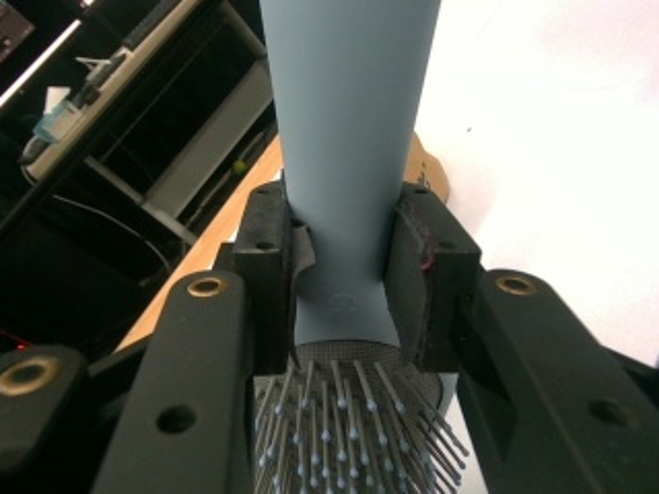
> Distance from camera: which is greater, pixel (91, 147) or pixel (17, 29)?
Pixel (17, 29).
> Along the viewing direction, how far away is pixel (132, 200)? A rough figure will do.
About 1.6 metres.
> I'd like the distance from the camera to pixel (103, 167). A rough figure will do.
About 1.5 metres.
